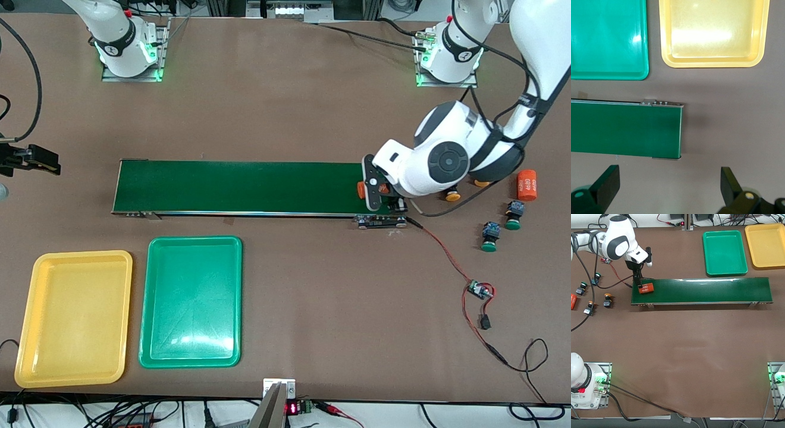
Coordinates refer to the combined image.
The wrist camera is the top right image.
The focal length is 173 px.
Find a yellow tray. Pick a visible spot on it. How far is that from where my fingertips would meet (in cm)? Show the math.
Where the fingertips would meet: pixel (671, 170), depth ≈ 16.4 cm
Yellow tray: pixel (715, 33), depth ≈ 45.6 cm
Forward = object depth − fingertip depth = 45.6 − 16.4 = 29.2 cm
Right of the fingertips ≈ 9.6 cm
Down from the fingertips ≈ -25.6 cm
Straight-line distance = √(forward² + right² + down²) = √(29.2² + 9.6² + (-25.6)²) = 40.0 cm
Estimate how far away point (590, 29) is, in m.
0.467
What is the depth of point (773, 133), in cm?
52.9
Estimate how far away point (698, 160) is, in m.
0.566
